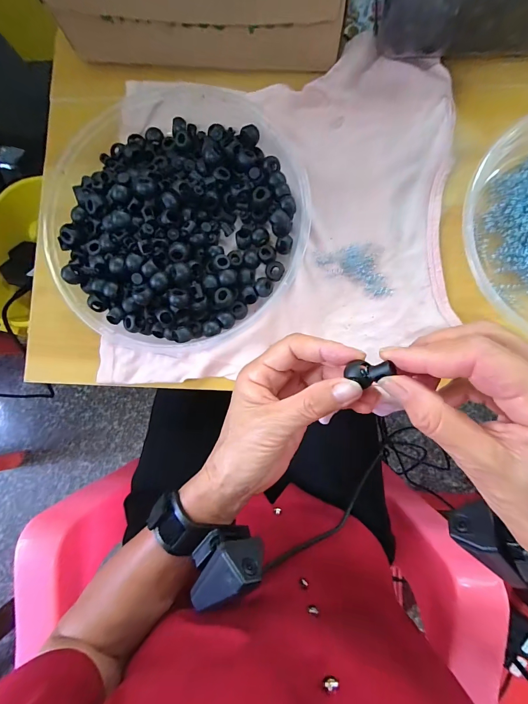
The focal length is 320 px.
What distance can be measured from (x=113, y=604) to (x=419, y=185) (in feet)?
1.44

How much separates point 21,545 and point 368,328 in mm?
421

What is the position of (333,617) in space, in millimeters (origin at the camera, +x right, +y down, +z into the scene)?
(54, 206, 249)

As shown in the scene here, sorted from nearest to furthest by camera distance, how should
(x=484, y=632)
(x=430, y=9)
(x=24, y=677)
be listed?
(x=24, y=677), (x=430, y=9), (x=484, y=632)

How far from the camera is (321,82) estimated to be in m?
0.31

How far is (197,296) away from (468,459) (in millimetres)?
224

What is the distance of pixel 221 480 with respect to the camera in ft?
0.72

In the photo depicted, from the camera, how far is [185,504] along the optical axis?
0.24m

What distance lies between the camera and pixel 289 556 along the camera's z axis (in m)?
0.32

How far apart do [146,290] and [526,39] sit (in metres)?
0.38

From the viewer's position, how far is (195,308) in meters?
0.28

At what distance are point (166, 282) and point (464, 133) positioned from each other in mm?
326

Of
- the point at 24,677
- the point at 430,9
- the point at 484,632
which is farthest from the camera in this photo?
the point at 484,632

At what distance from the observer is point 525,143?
0.926ft

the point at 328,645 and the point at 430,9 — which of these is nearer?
the point at 328,645

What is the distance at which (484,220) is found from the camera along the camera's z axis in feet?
0.95

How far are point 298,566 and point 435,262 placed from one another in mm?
315

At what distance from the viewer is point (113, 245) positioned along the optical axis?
0.28 meters

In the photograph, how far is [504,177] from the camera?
289 millimetres

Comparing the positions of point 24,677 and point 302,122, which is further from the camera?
point 302,122

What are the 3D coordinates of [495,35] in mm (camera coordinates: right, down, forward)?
(193, -264, 267)

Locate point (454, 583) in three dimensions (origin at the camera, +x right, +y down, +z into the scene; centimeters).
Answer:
(18.4, 22.4, 30.9)

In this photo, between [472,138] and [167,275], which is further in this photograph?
[472,138]
